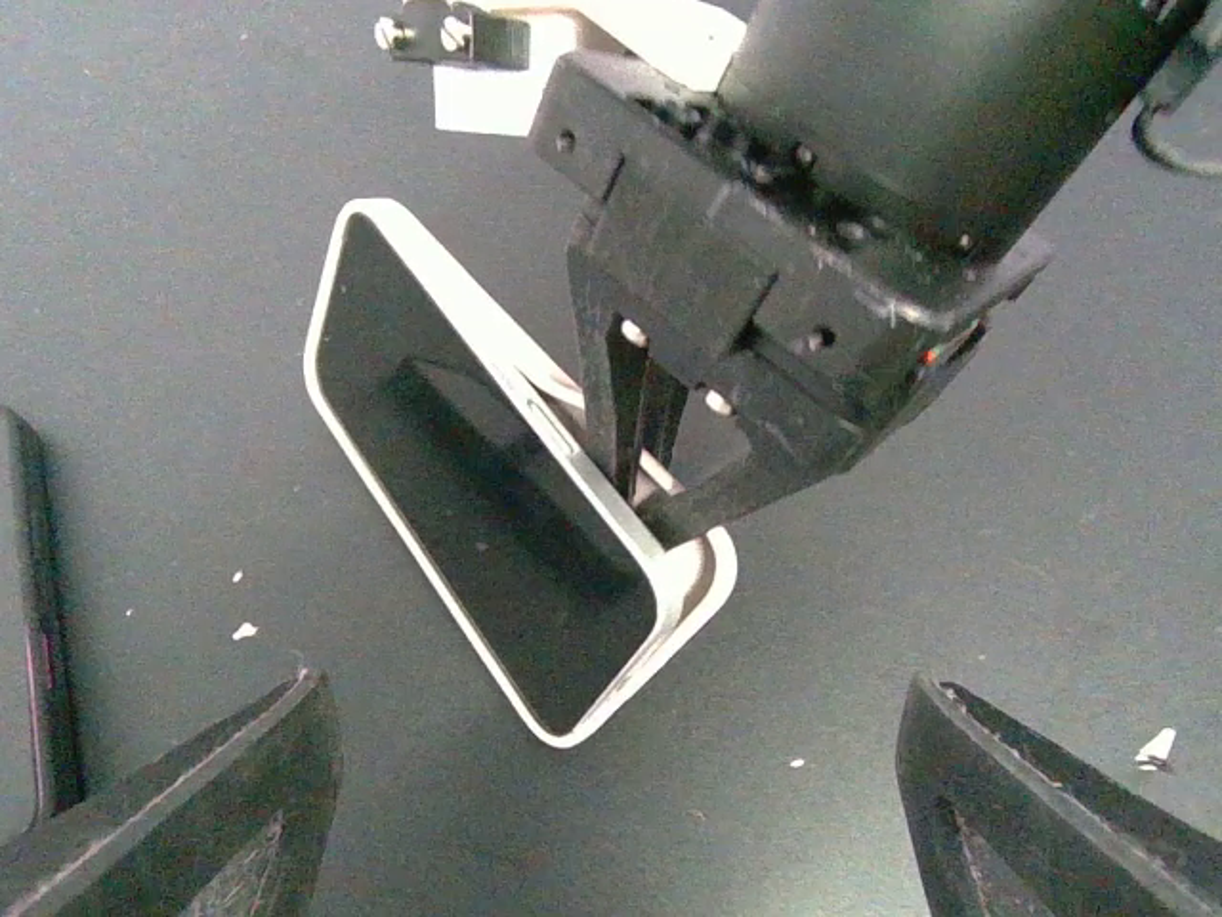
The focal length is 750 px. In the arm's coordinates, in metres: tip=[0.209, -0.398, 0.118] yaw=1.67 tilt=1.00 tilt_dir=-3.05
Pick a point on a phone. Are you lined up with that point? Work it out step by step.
Phone: at (447, 409)
Going straight down, the gripper lands at: (613, 825)
Error right in the picture ≈ -0.044 m
Error up in the picture ≈ 0.093 m
Picture right, in the arm's axes = (cos(yaw), sin(yaw)) = (cos(1.67), sin(1.67)) = (-0.099, 0.995)
Picture up, in the arm's axes = (-sin(yaw), cos(yaw)) = (-0.995, -0.099)
Move = error right × picture right + error up × picture up = -0.044 × (-0.099, 0.995) + 0.093 × (-0.995, -0.099) = (-0.088, -0.053) m
New position = tip + move = (0.209, -0.398) + (-0.088, -0.053) = (0.121, -0.451) m
Distance to move = √((-0.088)² + (-0.053)²) = 0.103 m
Lined up (within 0.02 m)? 0.103 ≥ 0.02, so no
